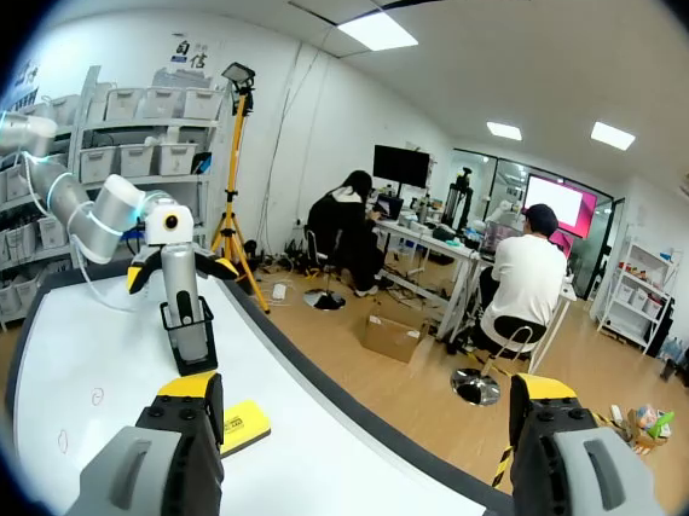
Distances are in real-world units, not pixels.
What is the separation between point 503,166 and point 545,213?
4387 mm

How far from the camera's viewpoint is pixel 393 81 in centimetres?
315.1

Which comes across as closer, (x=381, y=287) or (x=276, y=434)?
(x=276, y=434)

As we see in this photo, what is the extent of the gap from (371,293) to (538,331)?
5.501ft

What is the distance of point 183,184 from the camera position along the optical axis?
6.219 ft

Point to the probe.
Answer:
(180,276)

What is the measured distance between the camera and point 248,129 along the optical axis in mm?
2243

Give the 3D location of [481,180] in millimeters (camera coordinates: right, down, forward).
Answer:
(2939, -1721, 4786)

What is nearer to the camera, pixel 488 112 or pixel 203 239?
pixel 203 239

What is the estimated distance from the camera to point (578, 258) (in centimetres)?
368.1

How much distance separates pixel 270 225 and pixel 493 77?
3.263 metres

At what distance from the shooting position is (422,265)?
10.904 ft

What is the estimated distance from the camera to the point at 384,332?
156.6cm

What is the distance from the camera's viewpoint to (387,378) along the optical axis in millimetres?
1410

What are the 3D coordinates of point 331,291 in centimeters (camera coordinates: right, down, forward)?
(-12.1, 31.7, 238.2)

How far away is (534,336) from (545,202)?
1.134 metres

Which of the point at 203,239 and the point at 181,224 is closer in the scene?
the point at 181,224

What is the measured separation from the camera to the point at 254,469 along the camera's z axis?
205 mm

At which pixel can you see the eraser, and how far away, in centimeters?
(242, 423), 24.5 centimeters
